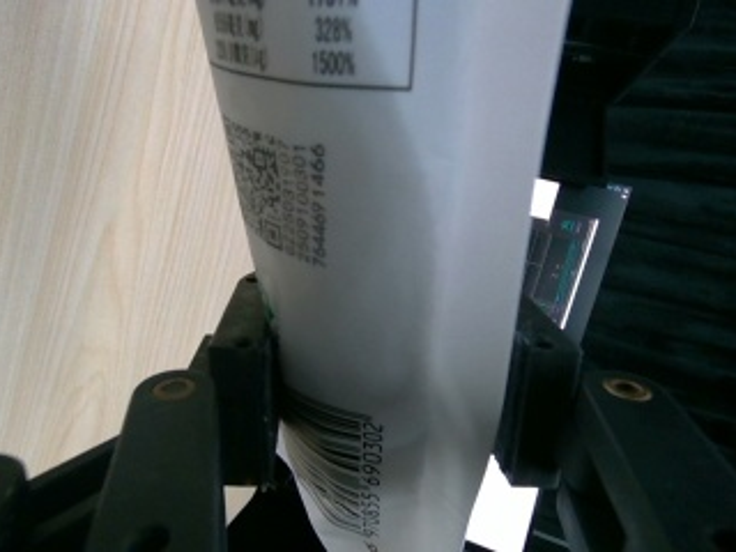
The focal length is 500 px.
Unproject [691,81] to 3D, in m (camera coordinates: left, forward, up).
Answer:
(-1.142, 1.860, 0.691)

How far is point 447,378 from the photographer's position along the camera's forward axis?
2.93 inches

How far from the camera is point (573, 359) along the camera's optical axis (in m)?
0.08

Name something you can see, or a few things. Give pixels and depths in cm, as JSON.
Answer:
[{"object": "carton", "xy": [394, 231], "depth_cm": 6.3}]

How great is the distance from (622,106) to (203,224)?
6.491ft

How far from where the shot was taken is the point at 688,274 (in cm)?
195.5

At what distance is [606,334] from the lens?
201.5cm

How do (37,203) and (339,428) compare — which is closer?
(339,428)

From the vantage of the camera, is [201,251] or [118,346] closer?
[118,346]

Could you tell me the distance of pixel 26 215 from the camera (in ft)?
0.56

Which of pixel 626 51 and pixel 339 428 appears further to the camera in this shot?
pixel 626 51

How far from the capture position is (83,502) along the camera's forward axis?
0.06 meters

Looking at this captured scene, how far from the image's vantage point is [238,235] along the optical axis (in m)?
0.35

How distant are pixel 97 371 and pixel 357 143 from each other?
0.747 ft

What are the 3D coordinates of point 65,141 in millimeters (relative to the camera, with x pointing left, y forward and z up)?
(114, 180, 51)

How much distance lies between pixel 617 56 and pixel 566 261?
0.66 metres

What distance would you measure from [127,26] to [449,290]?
196 millimetres

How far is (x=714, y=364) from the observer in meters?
1.99
